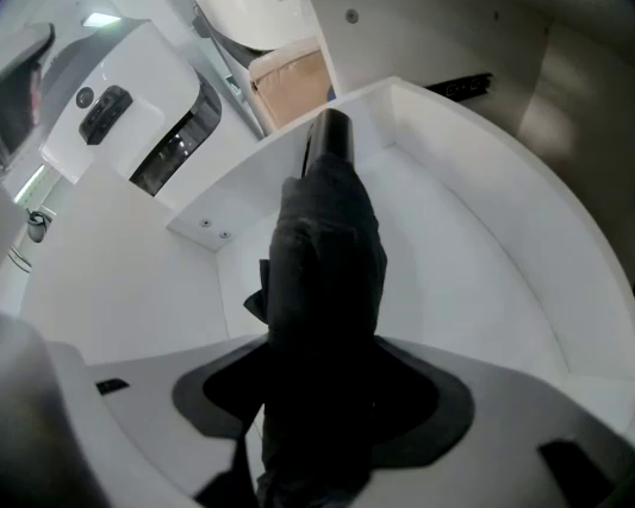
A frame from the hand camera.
Give me the depth of pixel <385, 143>. (Unit: m) Answer in JSON.
=> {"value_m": 0.187}
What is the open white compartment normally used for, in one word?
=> Storage
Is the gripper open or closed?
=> Closed around an object
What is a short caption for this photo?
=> A gripper holds a black, fabric-covered object over an empty white drawer.
What distance is pixel <174, 252> from the camera at? (Unit: m) Answer in JSON.
=> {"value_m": 0.164}
